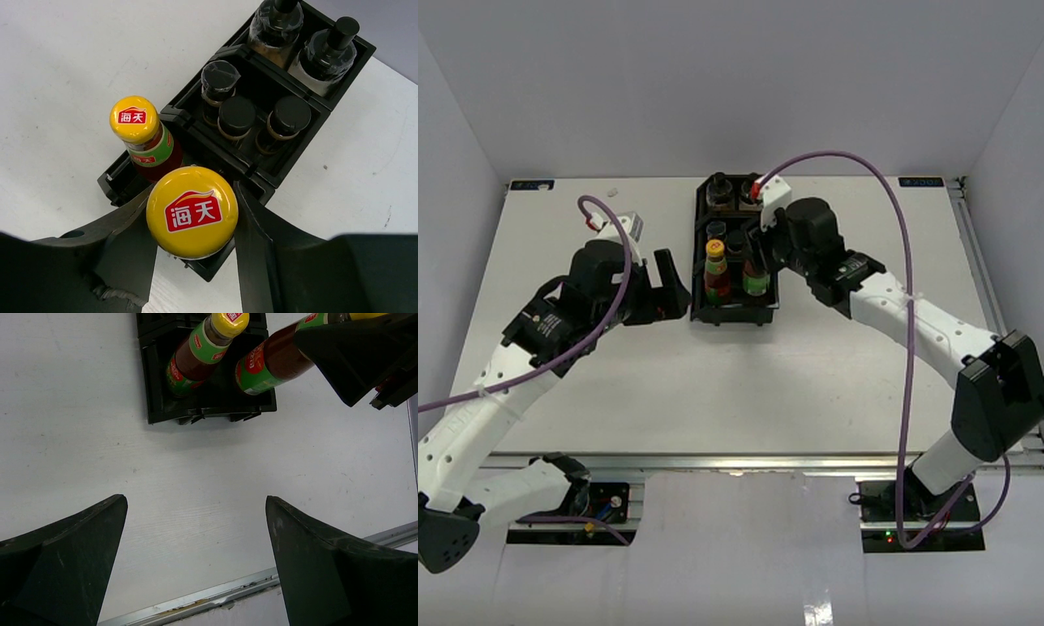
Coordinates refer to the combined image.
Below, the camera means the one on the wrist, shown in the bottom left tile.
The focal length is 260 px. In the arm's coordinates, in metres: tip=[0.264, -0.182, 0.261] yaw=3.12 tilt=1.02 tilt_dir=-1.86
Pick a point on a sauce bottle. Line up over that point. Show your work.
Sauce bottle: at (268, 365)
Where the gripper would land: (134, 495)
Error right in the picture ≈ 0.114 m
Error up in the picture ≈ 0.142 m
Picture right, in the arm's axes = (cos(yaw), sin(yaw)) = (cos(3.12), sin(3.12)) = (-1.000, 0.022)
Picture up, in the arm's axes = (-sin(yaw), cos(yaw)) = (-0.022, -1.000)
Move = error right · picture right + error up · picture up = 0.114 · (-1.000, 0.022) + 0.142 · (-0.022, -1.000) = (-0.117, -0.139) m
Goal = tip + move = (0.264, -0.182) + (-0.117, -0.139) = (0.147, -0.321) m
Length of the move = √((-0.117)² + (-0.139)²) = 0.182 m
Lined up before moving (within 0.02 m)? 0.182 ≥ 0.02, so no
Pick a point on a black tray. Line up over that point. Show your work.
Black tray: at (196, 416)
Where the gripper would land: (134, 495)
Error right in the picture ≈ 0.067 m
Error up in the picture ≈ 0.103 m
Picture right, in the arm's axes = (cos(yaw), sin(yaw)) = (cos(3.12), sin(3.12)) = (-1.000, 0.022)
Picture up, in the arm's axes = (-sin(yaw), cos(yaw)) = (-0.022, -1.000)
Move = error right · picture right + error up · picture up = 0.067 · (-1.000, 0.022) + 0.103 · (-0.022, -1.000) = (-0.069, -0.102) m
Goal = tip + move = (0.264, -0.182) + (-0.069, -0.102) = (0.195, -0.284) m
Length of the move = √((-0.069)² + (-0.102)²) = 0.123 m
Lined up before moving (within 0.02 m)? 0.123 ≥ 0.02, so no
